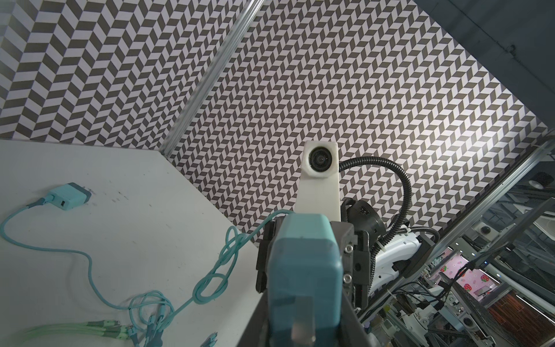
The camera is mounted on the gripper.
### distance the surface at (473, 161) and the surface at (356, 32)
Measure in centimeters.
57.6cm

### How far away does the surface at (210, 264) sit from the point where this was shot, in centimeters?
53.0cm

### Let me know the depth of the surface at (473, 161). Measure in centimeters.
67.1cm

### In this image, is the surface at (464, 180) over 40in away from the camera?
No

